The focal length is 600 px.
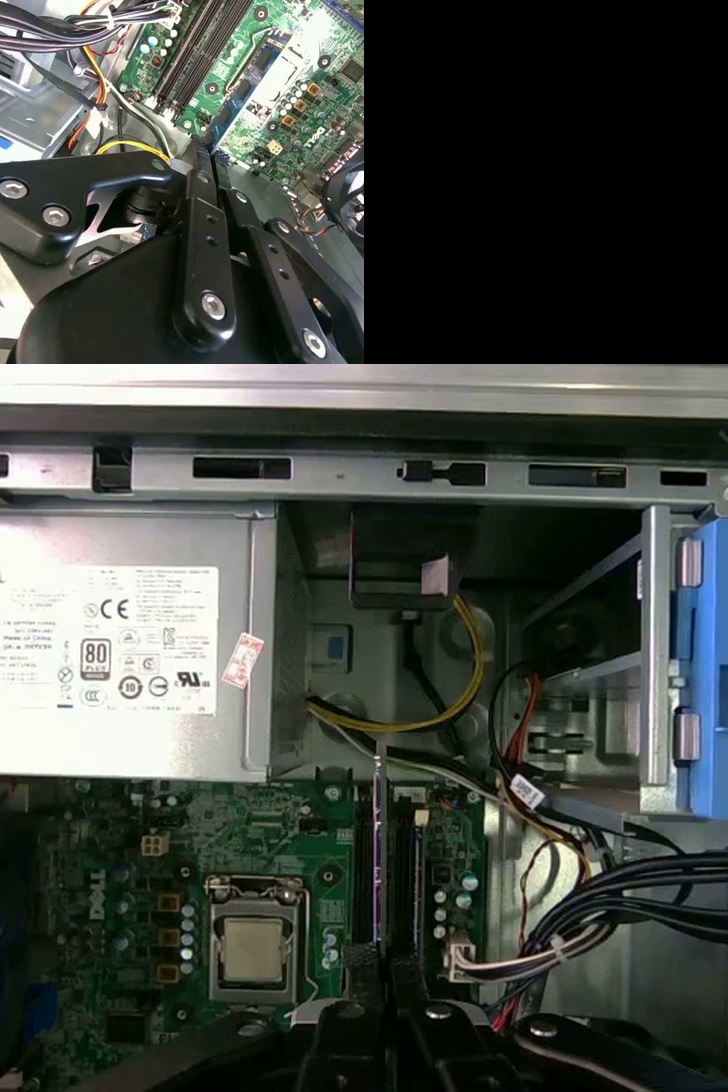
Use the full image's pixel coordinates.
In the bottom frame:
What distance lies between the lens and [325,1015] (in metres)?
0.110

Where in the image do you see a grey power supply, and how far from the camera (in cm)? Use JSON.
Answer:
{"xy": [61, 638], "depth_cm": 17.1}

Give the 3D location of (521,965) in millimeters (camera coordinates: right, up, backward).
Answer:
(66, -100, -253)

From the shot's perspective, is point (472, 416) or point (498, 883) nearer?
point (472, 416)

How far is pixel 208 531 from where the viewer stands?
0.172 m

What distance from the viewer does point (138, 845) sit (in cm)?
31.0

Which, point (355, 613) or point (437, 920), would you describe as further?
point (355, 613)

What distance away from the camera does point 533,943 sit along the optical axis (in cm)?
25.8

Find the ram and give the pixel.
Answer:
(379, 848)

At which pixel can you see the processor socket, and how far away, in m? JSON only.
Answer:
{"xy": [256, 950], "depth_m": 0.304}

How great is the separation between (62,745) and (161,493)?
77mm

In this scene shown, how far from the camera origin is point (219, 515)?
0.172 meters

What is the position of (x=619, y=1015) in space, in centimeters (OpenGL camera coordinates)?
(14.0, -15.7, -32.9)

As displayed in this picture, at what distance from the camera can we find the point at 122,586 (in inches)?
6.76

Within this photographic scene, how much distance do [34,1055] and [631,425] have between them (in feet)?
1.236

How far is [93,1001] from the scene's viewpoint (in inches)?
12.07

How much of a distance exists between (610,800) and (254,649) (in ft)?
0.419

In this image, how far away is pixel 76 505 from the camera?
0.171 meters

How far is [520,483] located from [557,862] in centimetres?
22.3

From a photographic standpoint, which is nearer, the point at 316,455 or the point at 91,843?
the point at 316,455
